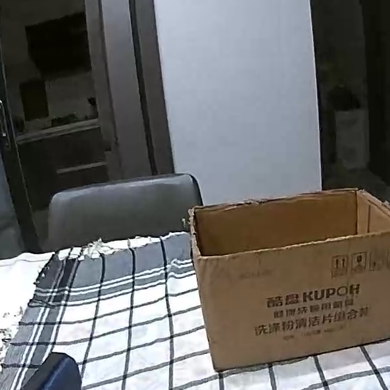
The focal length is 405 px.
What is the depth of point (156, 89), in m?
1.420
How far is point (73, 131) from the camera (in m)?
3.163
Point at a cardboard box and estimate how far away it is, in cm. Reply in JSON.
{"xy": [299, 284], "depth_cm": 41.1}
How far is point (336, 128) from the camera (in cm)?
353.0
